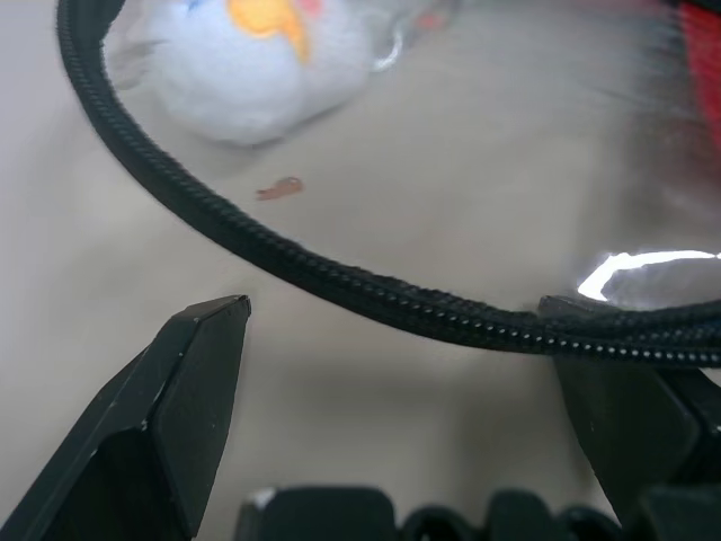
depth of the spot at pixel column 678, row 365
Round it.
6 centimetres

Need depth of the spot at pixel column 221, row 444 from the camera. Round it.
8 centimetres

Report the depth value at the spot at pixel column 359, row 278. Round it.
6 centimetres

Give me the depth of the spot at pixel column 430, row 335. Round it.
6 centimetres

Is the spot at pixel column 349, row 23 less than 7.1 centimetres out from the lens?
no

